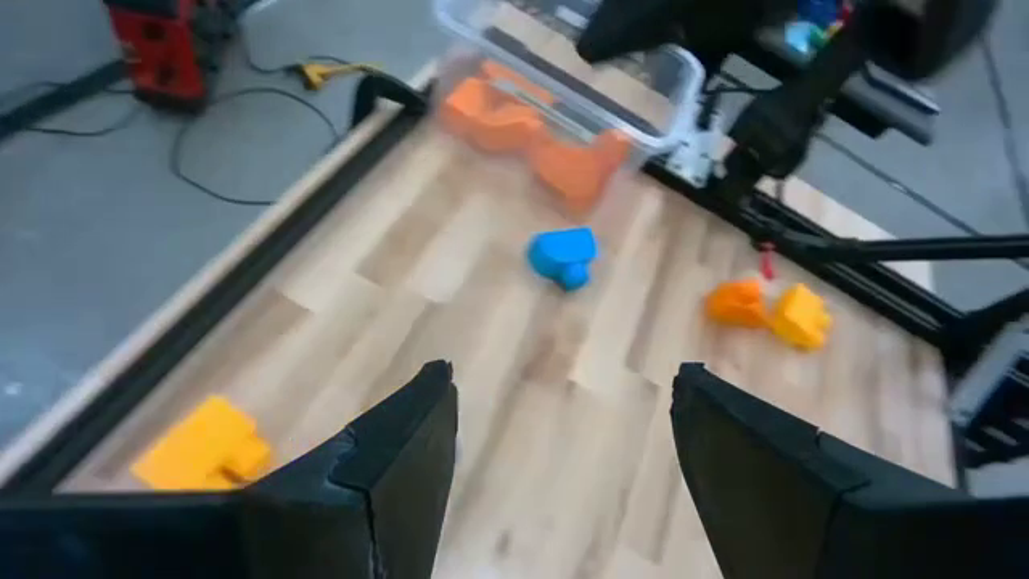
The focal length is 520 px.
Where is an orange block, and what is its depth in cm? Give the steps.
Pixel: (733, 306)
Endpoints: (706, 303), (762, 303)
Span in pixels = 762 - 706 = 56 px
Physical span ≈ 5.8 cm
Distance from the camera = focal length * physical span / span in pixels = 520 * 5.8 / 56 = 53.9 cm
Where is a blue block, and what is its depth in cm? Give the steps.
Pixel: (563, 250)
Endpoints: (530, 265), (596, 256)
Span in pixels = sqrt((596 - 530)^2 + (265 - 256)^2) = 67 px
Physical span ≈ 6.7 cm
Distance from the camera = focal length * physical span / span in pixels = 520 * 6.7 / 67 = 52.0 cm
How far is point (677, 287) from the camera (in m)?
0.588
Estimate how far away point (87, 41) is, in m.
1.507
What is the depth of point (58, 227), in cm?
121.9
